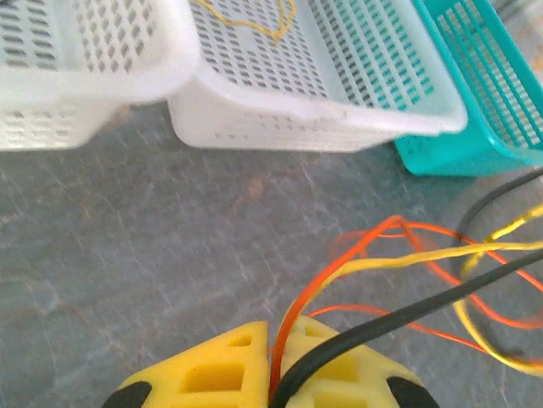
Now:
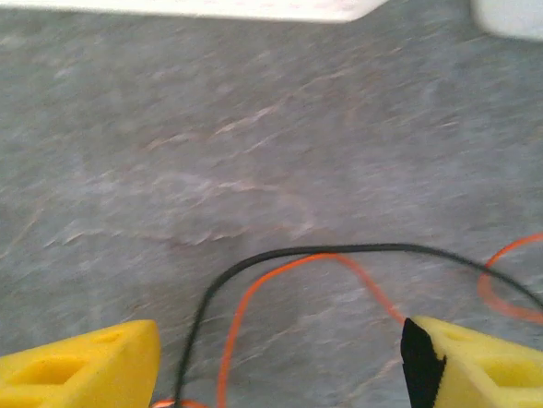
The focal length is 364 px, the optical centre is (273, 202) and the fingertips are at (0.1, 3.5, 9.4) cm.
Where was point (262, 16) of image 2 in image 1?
out of view
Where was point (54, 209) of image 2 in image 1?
out of view
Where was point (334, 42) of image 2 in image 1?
[66, 162]
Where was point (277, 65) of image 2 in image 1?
[15, 182]
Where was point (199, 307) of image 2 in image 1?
out of view
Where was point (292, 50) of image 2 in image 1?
[29, 170]
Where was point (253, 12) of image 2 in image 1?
out of view
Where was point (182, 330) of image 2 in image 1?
out of view
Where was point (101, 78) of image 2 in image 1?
out of view
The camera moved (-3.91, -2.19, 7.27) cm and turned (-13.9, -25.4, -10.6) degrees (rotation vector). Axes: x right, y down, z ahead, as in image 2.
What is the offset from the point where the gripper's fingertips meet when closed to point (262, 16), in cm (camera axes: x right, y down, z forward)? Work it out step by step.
In image 1: out of view, so can't triangulate
Depth ≈ 15.4 cm
Right of the camera = (x - centre x) * depth / focal length = (262 - 273) * 15.4 / 364 = -0.5 cm
Down from the camera = (y - centre y) * depth / focal length = (16 - 202) * 15.4 / 364 = -7.9 cm
From the fingertips = (right, down, depth) - fingertips = (-0.5, -7.9, 15.4) - (0.1, 3.5, 9.4) = (-0.6, -11.4, 6.0) cm
Between the fingers? no
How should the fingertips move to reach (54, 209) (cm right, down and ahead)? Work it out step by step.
In image 1: out of view, so can't triangulate
Depth ≈ 13.8 cm
Right of the camera = (x - centre x) * depth / focal length = (54 - 273) * 13.8 / 364 = -8.3 cm
Down from the camera = (y - centre y) * depth / focal length = (209 - 202) * 13.8 / 364 = 0.3 cm
From the fingertips = (right, down, depth) - fingertips = (-8.3, 0.3, 13.8) - (0.1, 3.5, 9.4) = (-8.4, -3.2, 4.4) cm
Between the fingers? no
